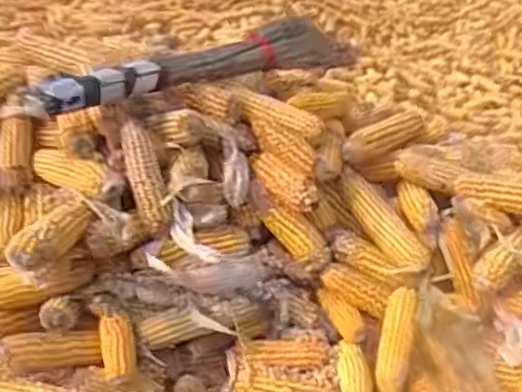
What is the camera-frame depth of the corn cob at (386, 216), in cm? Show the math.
Edges: (342, 172), (421, 270)
Actual size across the view: about 18.5 cm
Size in the image = sqrt((421 - 342)^2 + (270 - 172)^2) = 126 px
Focal length: about 640 px
Distance from the camera = focal length * actual size / size in the image = 640 * 18.5 / 126 = 94.0 cm
